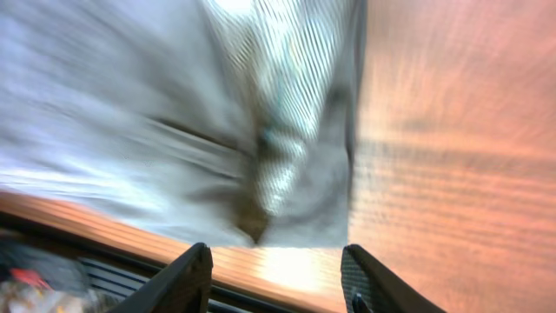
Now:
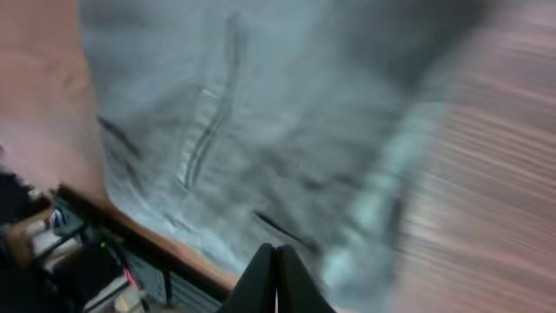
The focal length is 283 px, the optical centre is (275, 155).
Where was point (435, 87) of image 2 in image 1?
out of view
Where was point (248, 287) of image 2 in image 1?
on the gripper
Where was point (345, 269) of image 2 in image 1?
[290, 198]
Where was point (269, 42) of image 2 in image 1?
out of view
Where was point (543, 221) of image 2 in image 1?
[497, 78]
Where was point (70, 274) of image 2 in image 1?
out of view
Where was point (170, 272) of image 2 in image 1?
[86, 258]
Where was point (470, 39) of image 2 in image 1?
out of view
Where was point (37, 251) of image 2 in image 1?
out of view
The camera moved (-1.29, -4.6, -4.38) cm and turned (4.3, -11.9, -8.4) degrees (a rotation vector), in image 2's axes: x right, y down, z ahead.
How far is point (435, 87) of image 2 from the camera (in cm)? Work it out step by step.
In image 1: out of view, so can't triangulate
Depth by eye ≈ 15.1 cm
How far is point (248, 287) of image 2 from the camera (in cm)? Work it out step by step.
In image 1: it moves with the camera, so can't triangulate
Depth by eye ≈ 6.3 cm
